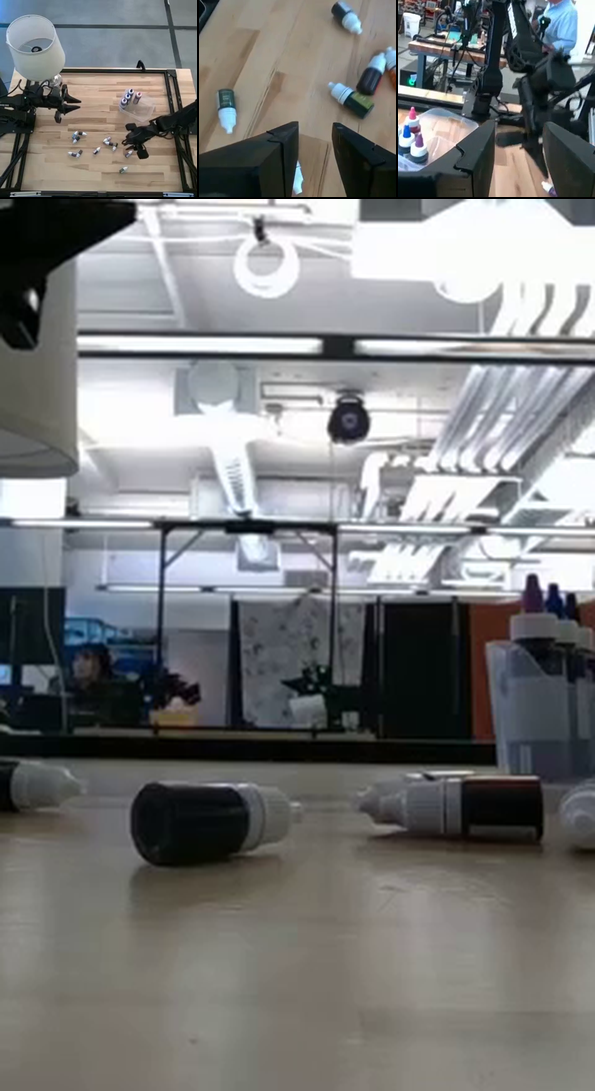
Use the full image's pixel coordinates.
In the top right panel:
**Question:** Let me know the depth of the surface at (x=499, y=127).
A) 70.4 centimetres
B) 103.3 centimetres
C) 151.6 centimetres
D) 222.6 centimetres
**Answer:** A

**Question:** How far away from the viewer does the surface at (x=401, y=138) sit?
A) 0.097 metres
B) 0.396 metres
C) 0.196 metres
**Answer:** B

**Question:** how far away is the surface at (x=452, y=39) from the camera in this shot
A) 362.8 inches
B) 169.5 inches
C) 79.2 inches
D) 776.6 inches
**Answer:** C

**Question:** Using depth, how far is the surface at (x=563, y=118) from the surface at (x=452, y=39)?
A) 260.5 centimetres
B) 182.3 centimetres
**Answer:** B

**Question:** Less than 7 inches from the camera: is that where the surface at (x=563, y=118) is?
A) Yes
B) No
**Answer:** B

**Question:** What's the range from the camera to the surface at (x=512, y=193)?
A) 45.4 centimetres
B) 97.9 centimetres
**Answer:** A

